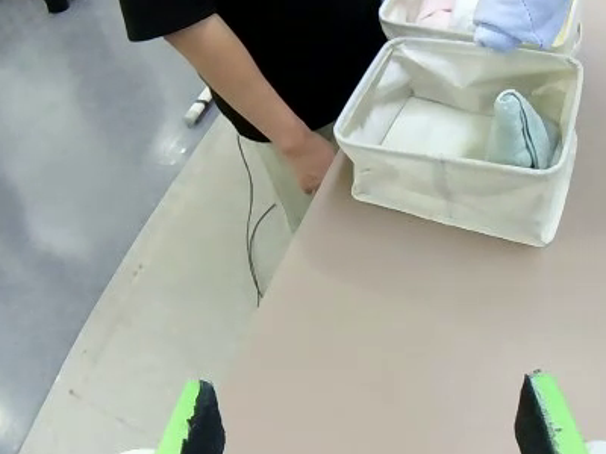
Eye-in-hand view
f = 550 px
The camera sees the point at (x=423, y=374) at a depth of 23.3 in.
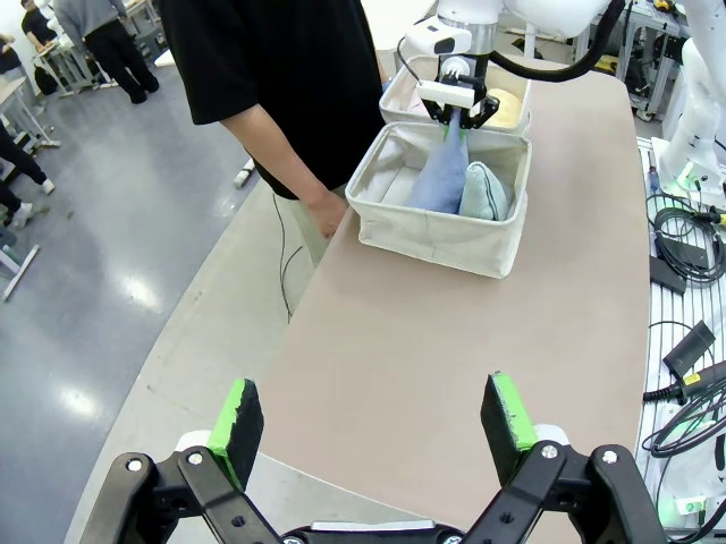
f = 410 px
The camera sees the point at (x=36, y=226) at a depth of 97.0 in.
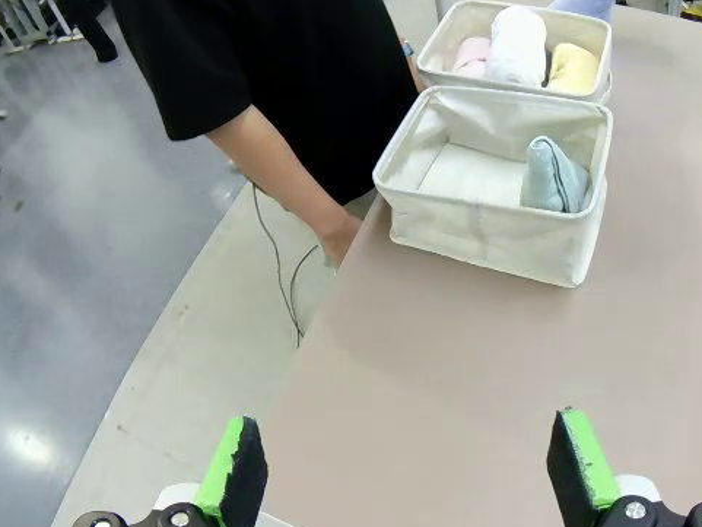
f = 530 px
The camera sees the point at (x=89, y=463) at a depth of 63.6 in.
